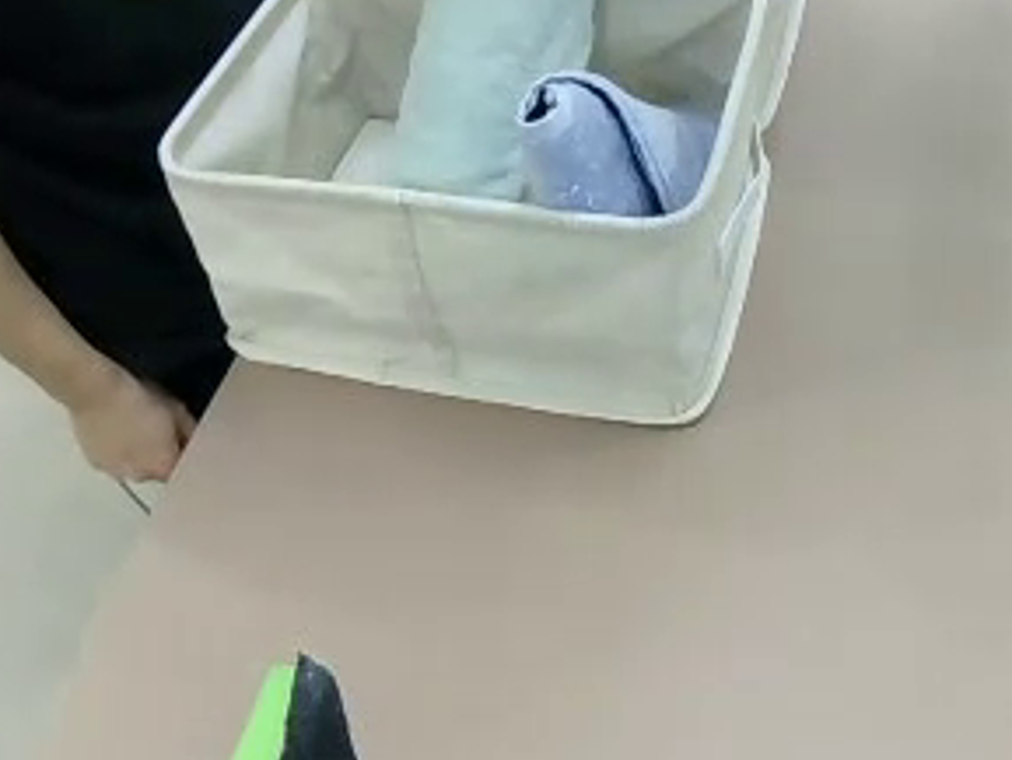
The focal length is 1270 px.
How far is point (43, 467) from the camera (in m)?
1.799
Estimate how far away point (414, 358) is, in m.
0.658
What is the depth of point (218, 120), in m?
0.661
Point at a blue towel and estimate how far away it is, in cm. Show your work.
Position in the image: (607, 152)
Opposite edges: (590, 210), (629, 94)
Apparent size = √((629 - 590)² + (210 - 94)²) = 122 px
True size ≈ 5.7 cm
Distance from the camera = focal length × true size / apparent size = 1270 × 5.7 / 122 = 59.3 cm
